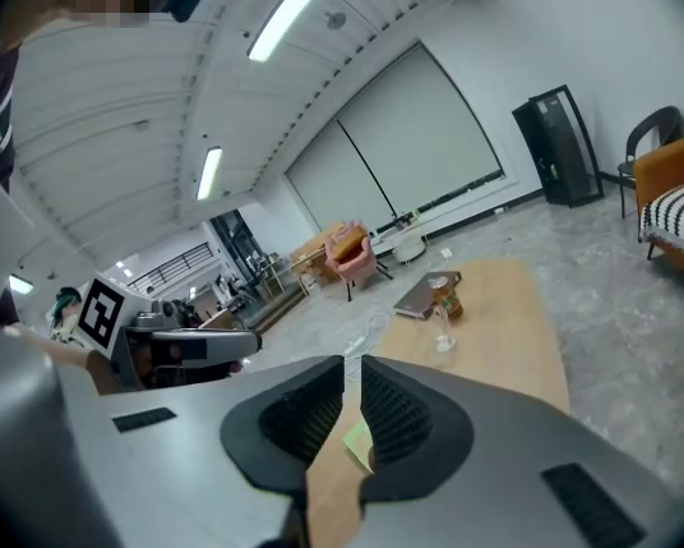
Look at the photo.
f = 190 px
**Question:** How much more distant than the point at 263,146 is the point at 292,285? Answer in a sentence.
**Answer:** The gap is 1.67 m.

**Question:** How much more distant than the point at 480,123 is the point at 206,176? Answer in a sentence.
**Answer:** The gap is 0.66 m.

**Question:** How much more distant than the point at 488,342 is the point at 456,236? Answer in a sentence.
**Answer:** The gap is 1.95 m.

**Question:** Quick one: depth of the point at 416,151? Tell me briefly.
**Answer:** Estimated at 2.49 m.

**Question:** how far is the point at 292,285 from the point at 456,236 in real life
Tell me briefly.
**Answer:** Roughly 3.78 m.

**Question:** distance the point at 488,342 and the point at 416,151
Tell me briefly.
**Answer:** Roughly 3.03 m.

